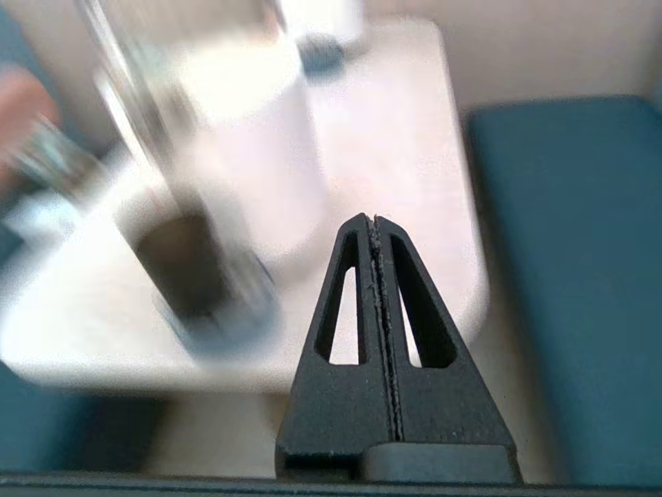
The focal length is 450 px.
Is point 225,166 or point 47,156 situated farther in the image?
point 47,156

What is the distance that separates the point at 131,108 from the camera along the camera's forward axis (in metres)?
0.39

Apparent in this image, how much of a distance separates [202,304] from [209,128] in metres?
0.17

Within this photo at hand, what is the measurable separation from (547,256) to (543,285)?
0.07 meters

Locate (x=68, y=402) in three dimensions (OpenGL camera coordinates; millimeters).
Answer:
(-506, -297, -845)

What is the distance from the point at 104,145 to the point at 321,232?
1.50 metres

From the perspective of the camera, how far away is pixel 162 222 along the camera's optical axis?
409mm

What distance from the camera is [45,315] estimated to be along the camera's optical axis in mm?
532

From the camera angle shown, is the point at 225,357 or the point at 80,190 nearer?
the point at 225,357

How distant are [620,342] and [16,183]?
1.55 metres

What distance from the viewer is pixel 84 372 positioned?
0.47 metres

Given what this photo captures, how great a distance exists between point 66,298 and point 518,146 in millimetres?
987

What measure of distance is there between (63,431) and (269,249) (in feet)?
2.07

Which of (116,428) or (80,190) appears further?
(80,190)

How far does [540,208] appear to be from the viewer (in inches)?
35.14

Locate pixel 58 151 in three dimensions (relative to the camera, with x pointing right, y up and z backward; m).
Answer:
(-0.837, 0.298, -1.353)

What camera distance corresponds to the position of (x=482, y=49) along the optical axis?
120.2 cm

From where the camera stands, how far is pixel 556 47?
1.19m

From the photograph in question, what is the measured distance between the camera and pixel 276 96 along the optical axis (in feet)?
1.39

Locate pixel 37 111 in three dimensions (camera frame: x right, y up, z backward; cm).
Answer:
(-92.7, 43.2, -138.6)

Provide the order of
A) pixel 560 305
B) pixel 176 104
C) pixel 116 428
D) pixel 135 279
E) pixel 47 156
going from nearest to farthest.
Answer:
pixel 176 104
pixel 135 279
pixel 560 305
pixel 116 428
pixel 47 156

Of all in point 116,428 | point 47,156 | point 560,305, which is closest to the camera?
point 560,305

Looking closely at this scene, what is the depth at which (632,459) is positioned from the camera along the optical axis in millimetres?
528
